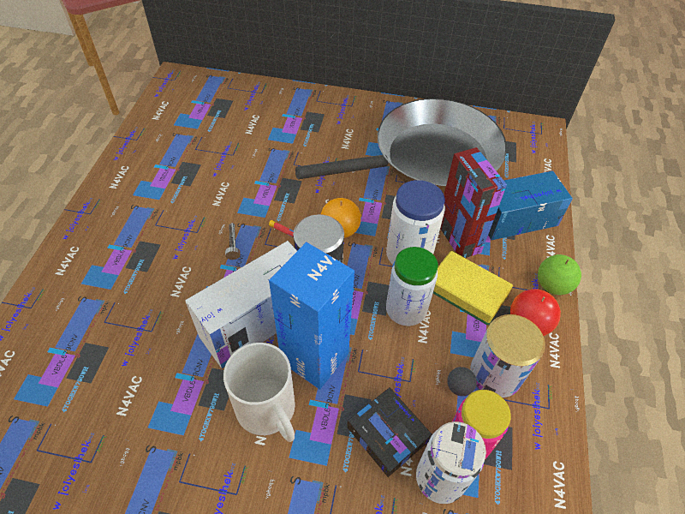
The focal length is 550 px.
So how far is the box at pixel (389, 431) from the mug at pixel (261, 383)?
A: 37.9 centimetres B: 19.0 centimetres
B
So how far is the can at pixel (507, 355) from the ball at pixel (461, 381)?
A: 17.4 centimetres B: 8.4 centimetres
B
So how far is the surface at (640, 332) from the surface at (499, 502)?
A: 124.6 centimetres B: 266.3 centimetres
A
